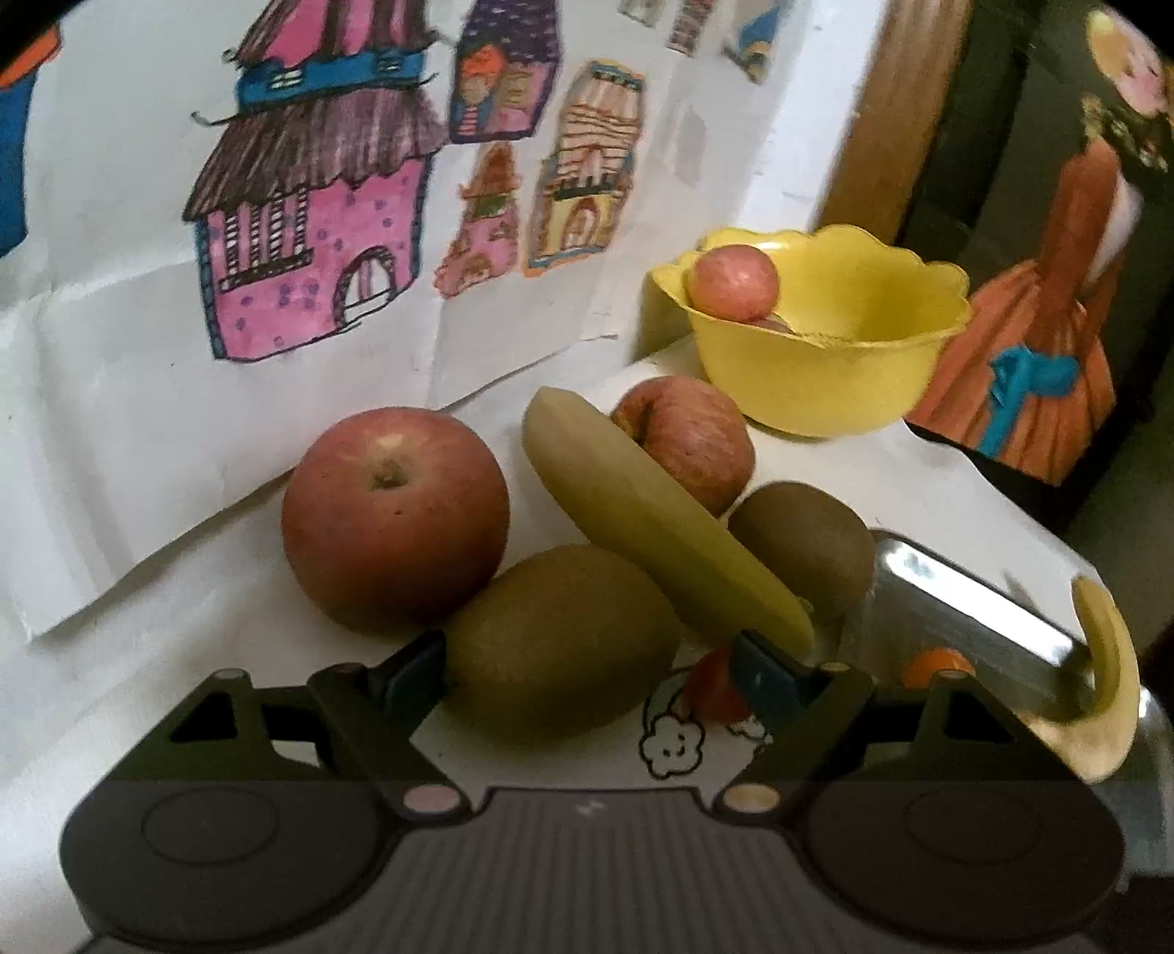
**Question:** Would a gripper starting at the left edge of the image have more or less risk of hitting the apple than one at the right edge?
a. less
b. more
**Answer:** b. more

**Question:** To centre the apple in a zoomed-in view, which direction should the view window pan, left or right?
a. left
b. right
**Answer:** a. left

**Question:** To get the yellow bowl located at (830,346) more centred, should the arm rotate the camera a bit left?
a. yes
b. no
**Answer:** b. no

